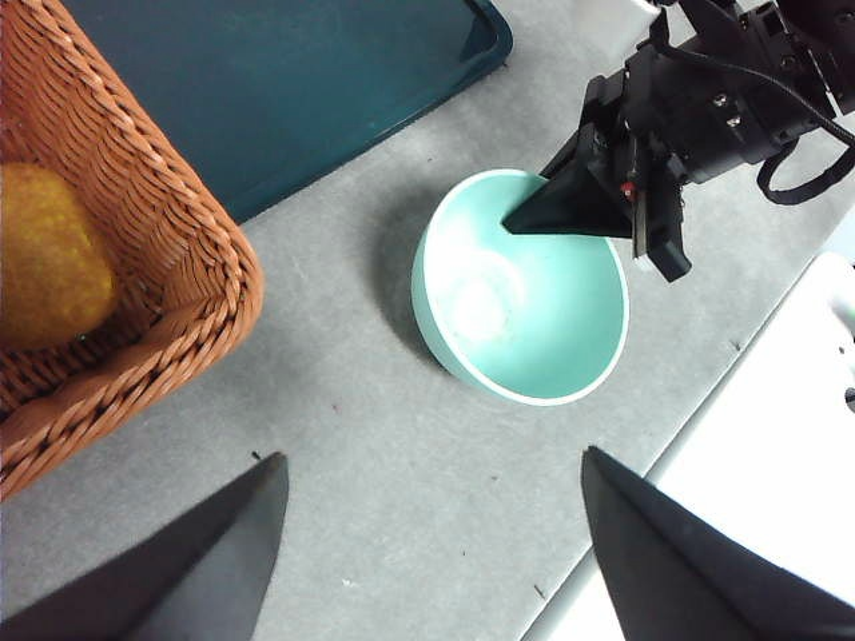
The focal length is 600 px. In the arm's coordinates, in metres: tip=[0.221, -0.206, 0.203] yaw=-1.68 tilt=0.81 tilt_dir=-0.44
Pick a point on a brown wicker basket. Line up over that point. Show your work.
Brown wicker basket: at (175, 295)
Where the gripper would land: (316, 530)
Gap right in the image: about -0.073 m
Gap up in the image: about 0.093 m
Image right, in the arm's axes = (cos(yaw), sin(yaw)) = (cos(-1.68), sin(-1.68)) = (-0.109, -0.994)
Image up, in the arm's axes = (-sin(yaw), cos(yaw)) = (0.994, -0.109)
Move = gap right * image right + gap up * image up = -0.073 * (-0.109, -0.994) + 0.093 * (0.994, -0.109) = (0.100, 0.062) m
Target = tip + move = (0.221, -0.206) + (0.100, 0.062) = (0.321, -0.144) m
Distance to move = sqrt(0.100^2 + 0.062^2) = 0.118 m
Lined up before the move (within 0.02 m)? 0.118 >= 0.02, so no
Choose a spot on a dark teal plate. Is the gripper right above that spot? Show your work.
Dark teal plate: at (295, 80)
Where the gripper would land: (316, 530)
Gap right in the image: about -0.032 m
Gap up in the image: about 0.239 m
Image right, in the arm's axes = (cos(yaw), sin(yaw)) = (cos(-1.68), sin(-1.68)) = (-0.109, -0.994)
Image up, in the arm's axes = (-sin(yaw), cos(yaw)) = (0.994, -0.109)
Move = gap right * image right + gap up * image up = -0.032 * (-0.109, -0.994) + 0.239 * (0.994, -0.109) = (0.241, 0.006) m
Target = tip + move = (0.221, -0.206) + (0.241, 0.006) = (0.462, -0.200) m
Distance to move = sqrt(0.241^2 + 0.006^2) = 0.241 m
Lined up (within 0.02 m)? 0.241 >= 0.02, so no
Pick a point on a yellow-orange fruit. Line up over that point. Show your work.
Yellow-orange fruit: at (47, 261)
Where the gripper would land: (316, 530)
Gap right in the image: about -0.113 m
Gap up in the image: about 0.087 m
Image right, in the arm's axes = (cos(yaw), sin(yaw)) = (cos(-1.68), sin(-1.68)) = (-0.109, -0.994)
Image up, in the arm's axes = (-sin(yaw), cos(yaw)) = (0.994, -0.109)
Move = gap right * image right + gap up * image up = -0.113 * (-0.109, -0.994) + 0.087 * (0.994, -0.109) = (0.099, 0.103) m
Target = tip + move = (0.221, -0.206) + (0.099, 0.103) = (0.320, -0.103) m
Distance to move = sqrt(0.099^2 + 0.103^2) = 0.143 m
Lined up before the move (within 0.02 m)? 0.143 >= 0.02, so no
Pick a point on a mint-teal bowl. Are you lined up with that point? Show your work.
Mint-teal bowl: at (535, 301)
Where the gripper would land: (316, 530)
Gap right in the image: about 0.120 m
Gap up in the image: about 0.132 m
Image right, in the arm's axes = (cos(yaw), sin(yaw)) = (cos(-1.68), sin(-1.68)) = (-0.109, -0.994)
Image up, in the arm's axes = (-sin(yaw), cos(yaw)) = (0.994, -0.109)
Move = gap right * image right + gap up * image up = 0.120 * (-0.109, -0.994) + 0.132 * (0.994, -0.109) = (0.118, -0.134) m
Target = tip + move = (0.221, -0.206) + (0.118, -0.134) = (0.339, -0.340) m
Distance to move = sqrt(0.118^2 + (-0.134)^2) = 0.179 m
Lined up (within 0.02 m)? 0.179 >= 0.02, so no
